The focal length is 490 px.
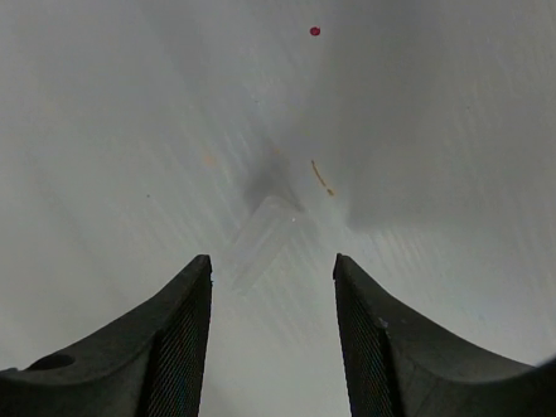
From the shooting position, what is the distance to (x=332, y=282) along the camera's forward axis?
0.175 m

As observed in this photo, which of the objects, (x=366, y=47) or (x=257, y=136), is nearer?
(x=366, y=47)

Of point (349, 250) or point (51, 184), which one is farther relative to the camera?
point (51, 184)

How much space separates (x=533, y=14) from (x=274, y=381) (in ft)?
0.535

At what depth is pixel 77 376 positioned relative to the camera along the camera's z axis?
0.065m

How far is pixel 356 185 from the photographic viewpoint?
0.154 metres

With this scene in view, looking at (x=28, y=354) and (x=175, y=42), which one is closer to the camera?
(x=175, y=42)

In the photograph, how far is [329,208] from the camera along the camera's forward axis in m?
0.161

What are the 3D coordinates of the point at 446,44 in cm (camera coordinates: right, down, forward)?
(4.4, -4.3, 12.7)

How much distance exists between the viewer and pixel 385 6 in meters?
0.127

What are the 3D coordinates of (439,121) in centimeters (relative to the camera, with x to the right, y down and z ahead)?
(4.5, -2.4, 13.7)

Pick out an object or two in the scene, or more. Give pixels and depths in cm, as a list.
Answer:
- pale cap (261, 232): 17.3 cm

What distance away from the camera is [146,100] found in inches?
6.36

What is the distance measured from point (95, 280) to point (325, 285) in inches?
4.02

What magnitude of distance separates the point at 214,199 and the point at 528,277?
10.4 centimetres

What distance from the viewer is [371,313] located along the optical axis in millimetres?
98

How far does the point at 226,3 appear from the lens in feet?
0.455

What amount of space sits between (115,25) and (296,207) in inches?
3.21
